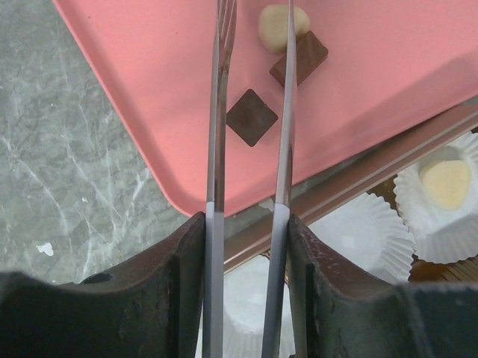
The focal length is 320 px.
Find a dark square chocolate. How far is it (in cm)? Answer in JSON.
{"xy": [250, 117], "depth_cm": 20.8}
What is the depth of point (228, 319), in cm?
25.3
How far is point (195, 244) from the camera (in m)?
0.115
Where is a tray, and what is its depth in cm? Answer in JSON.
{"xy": [420, 54], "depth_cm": 21.3}
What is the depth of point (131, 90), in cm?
22.3
